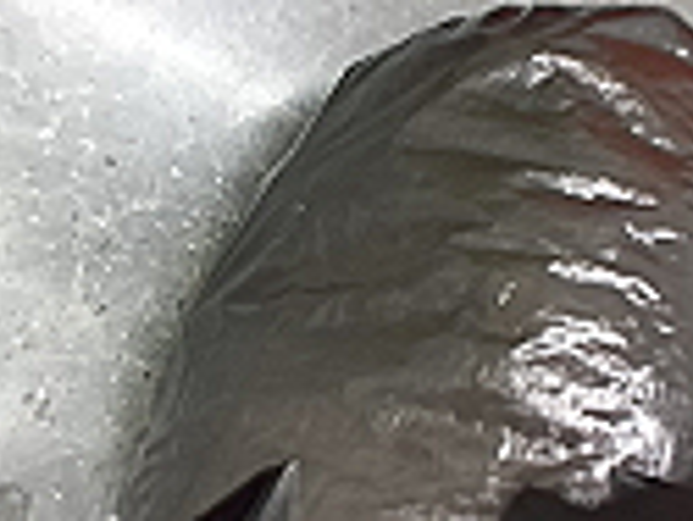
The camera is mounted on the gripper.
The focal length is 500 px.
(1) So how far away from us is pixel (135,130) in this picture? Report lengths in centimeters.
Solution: 28.3 centimeters, roughly.
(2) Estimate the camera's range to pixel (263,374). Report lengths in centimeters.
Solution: Estimated at 17.6 centimeters.
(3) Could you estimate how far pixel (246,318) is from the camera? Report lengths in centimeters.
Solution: 19.8 centimeters.
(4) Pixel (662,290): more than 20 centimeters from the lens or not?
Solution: nope
